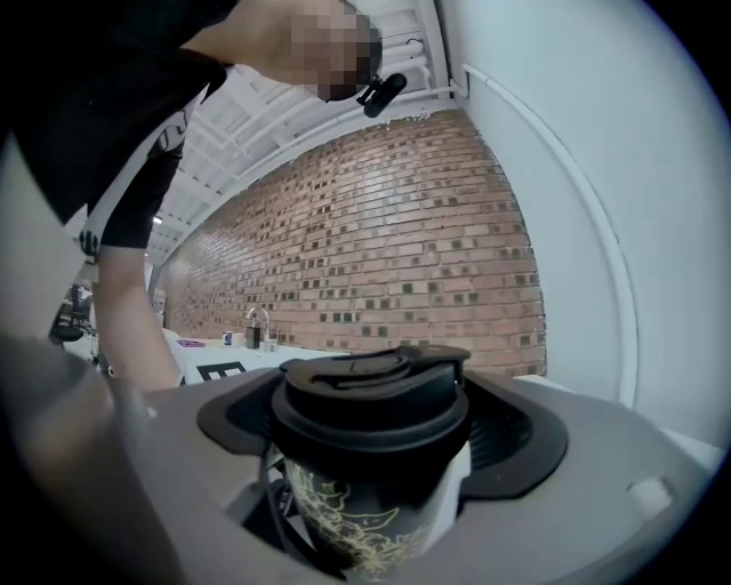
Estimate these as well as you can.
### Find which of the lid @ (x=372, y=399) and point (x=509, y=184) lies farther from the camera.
point (x=509, y=184)

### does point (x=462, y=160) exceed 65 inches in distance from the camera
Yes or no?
no

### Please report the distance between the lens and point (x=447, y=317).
25.7 inches

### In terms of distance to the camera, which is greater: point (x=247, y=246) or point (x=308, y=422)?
point (x=247, y=246)

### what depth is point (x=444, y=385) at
3.4 inches

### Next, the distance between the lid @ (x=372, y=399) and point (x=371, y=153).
52.4 inches

